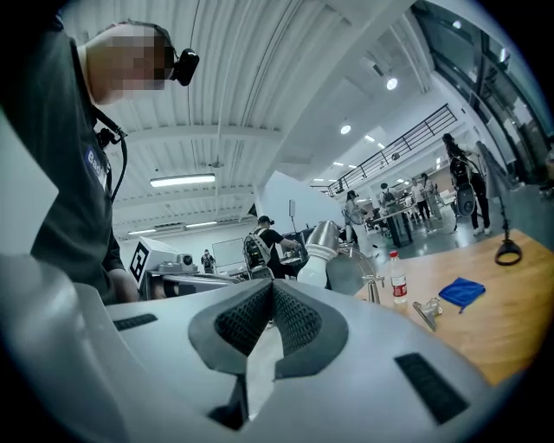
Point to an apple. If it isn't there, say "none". none
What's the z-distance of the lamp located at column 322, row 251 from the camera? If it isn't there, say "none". 205 millimeters
